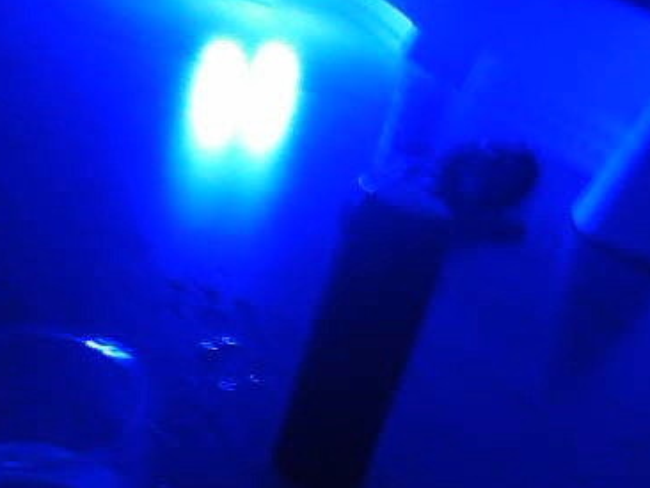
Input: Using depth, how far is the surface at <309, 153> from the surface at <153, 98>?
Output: Roughly 219 millimeters.
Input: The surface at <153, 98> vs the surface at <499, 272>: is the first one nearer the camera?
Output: Nope.
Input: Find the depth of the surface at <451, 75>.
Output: Roughly 1686 millimeters.
